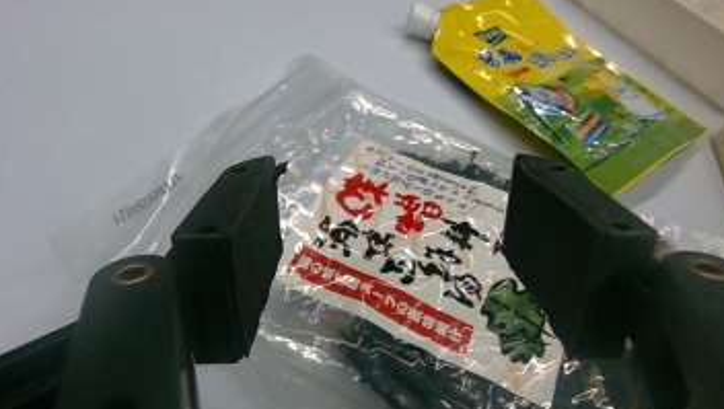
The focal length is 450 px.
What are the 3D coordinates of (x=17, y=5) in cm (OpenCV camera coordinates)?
(-21.5, -12.5, 28.0)

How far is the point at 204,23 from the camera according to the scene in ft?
1.001

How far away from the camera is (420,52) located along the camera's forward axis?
33.6 cm

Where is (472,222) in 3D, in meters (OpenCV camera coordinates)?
(0.053, 0.009, 0.213)

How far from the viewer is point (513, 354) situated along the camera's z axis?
0.173 meters

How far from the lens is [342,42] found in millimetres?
323

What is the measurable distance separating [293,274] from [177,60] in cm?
17.0

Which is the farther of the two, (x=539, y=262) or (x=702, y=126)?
(x=702, y=126)

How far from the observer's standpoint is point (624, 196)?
0.280 m

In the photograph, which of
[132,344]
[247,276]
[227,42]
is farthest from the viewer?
[227,42]

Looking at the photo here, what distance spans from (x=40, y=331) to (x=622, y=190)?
0.293 meters

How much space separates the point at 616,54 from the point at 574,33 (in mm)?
40

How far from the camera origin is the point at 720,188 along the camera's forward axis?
0.307 metres

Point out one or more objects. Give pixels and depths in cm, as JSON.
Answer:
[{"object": "bag", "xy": [404, 249], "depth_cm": 20.0}]

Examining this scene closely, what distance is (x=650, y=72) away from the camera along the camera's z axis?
387 millimetres

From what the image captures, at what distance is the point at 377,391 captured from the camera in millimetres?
173

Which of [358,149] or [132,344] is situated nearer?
[132,344]

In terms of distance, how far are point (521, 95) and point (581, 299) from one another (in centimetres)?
23.6
